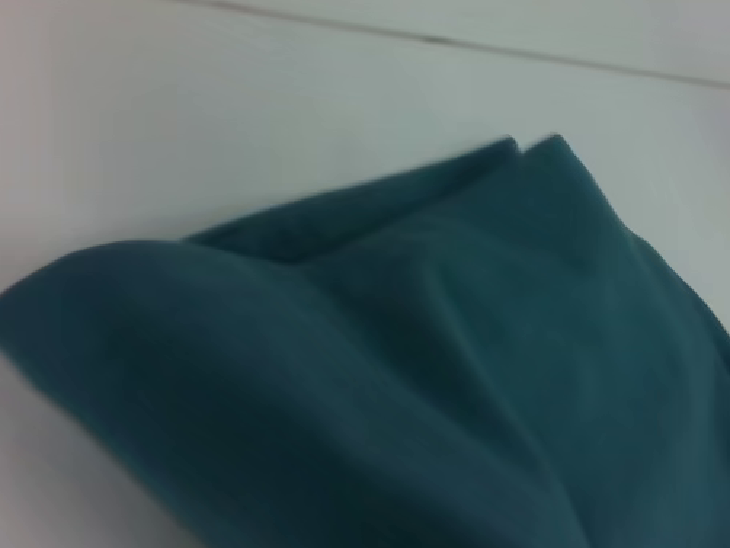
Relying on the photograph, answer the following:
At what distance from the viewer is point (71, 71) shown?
0.917 ft

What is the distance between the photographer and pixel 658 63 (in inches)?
20.90

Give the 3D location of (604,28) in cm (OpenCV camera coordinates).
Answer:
(13.7, -14.1, 51.3)

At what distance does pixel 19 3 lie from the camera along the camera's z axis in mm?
283

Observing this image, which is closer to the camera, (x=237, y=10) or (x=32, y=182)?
(x=32, y=182)

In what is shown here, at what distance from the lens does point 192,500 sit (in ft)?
0.718

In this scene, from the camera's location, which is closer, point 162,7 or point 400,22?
point 162,7

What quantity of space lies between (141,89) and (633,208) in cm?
24.5

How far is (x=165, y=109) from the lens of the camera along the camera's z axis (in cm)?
29.3

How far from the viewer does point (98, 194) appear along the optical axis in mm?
260

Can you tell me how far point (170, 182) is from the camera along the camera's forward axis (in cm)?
27.8

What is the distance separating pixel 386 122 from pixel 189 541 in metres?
0.192

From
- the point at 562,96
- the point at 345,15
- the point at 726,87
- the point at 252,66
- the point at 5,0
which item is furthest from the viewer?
the point at 726,87

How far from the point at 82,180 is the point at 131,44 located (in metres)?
0.065

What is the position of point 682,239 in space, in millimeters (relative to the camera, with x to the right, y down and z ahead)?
(156, -17, 439)

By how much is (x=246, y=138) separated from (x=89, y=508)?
0.466 feet

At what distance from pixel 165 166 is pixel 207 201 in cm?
1.7

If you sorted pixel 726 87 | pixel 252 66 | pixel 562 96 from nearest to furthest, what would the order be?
1. pixel 252 66
2. pixel 562 96
3. pixel 726 87

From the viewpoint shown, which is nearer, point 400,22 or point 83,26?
point 83,26

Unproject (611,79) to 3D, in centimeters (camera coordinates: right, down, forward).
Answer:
(13.4, -10.6, 48.7)

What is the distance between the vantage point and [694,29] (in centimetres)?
58.9

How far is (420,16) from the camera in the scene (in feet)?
1.348

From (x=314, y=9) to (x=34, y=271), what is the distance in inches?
7.23
